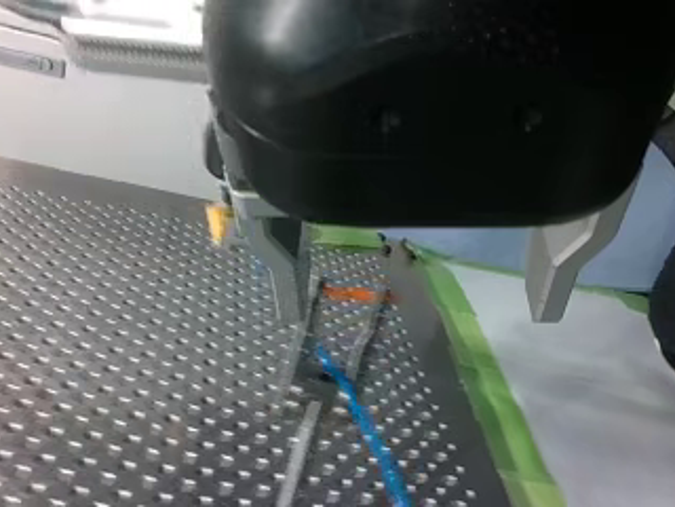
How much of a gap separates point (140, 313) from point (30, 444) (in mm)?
143

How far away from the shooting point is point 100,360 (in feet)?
1.37

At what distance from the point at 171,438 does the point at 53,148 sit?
85.7 centimetres

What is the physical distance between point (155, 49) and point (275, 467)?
0.23 meters

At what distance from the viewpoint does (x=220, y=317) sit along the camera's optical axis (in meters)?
0.49

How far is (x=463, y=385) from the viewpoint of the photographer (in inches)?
19.49

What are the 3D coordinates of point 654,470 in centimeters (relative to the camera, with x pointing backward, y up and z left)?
(-47.6, -16.6, -24.3)

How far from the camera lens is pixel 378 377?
475 mm

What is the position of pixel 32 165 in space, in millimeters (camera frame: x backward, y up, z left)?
(-650, 85, 297)

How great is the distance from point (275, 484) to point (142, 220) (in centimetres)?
32.9

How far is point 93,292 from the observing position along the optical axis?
18.88 inches

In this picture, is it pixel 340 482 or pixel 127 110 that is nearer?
pixel 340 482

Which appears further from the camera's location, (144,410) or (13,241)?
(13,241)

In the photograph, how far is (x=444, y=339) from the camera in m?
0.55

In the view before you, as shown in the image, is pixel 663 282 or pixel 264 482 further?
pixel 663 282

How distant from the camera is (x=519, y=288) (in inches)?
28.14

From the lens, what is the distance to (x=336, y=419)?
418mm

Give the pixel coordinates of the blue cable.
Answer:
(365, 421)
